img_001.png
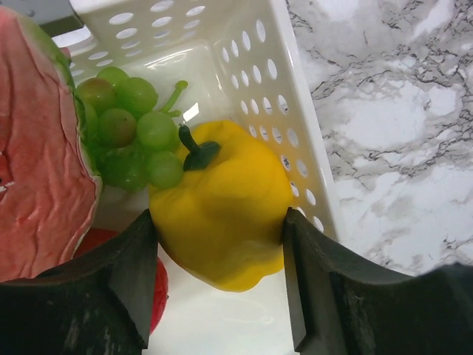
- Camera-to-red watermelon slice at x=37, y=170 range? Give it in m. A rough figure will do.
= 0.09
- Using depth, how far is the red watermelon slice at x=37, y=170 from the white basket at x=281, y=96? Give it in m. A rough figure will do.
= 0.09
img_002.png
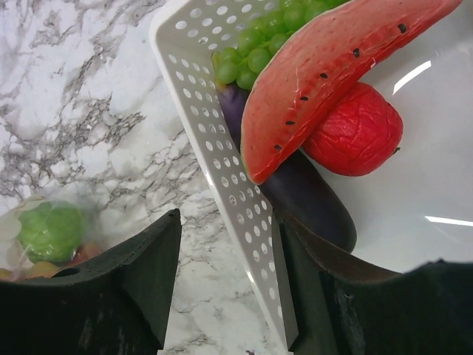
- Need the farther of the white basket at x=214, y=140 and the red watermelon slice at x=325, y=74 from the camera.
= white basket
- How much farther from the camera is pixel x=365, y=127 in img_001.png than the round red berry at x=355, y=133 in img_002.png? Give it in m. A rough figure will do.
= 0.04
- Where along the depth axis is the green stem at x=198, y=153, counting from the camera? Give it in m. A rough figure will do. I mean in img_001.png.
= 0.14
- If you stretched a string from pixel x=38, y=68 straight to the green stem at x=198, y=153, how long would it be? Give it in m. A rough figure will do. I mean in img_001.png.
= 0.07
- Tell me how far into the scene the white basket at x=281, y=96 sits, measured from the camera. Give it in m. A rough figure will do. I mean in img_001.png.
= 0.12
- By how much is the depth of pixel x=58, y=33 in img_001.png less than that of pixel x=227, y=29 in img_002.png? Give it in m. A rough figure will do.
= 0.15
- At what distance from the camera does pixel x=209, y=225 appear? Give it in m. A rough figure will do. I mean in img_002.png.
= 0.31
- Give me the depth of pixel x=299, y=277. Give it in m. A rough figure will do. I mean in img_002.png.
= 0.09
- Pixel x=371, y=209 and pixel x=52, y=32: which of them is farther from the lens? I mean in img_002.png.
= pixel x=52, y=32
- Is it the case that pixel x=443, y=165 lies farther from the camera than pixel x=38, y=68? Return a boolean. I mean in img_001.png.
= True
